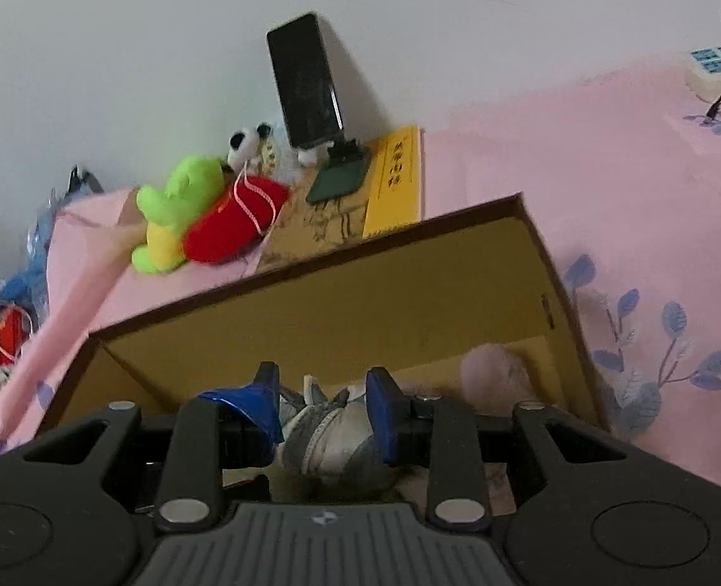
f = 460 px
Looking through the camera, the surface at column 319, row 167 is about 596mm away.
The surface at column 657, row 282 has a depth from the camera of 277mm.
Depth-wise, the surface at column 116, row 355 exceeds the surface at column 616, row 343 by 65mm.
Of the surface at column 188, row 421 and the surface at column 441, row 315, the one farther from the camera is the surface at column 441, row 315.
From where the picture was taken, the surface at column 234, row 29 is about 518mm away.
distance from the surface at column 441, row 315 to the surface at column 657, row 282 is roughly 157mm
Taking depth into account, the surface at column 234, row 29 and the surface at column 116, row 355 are 433mm apart.
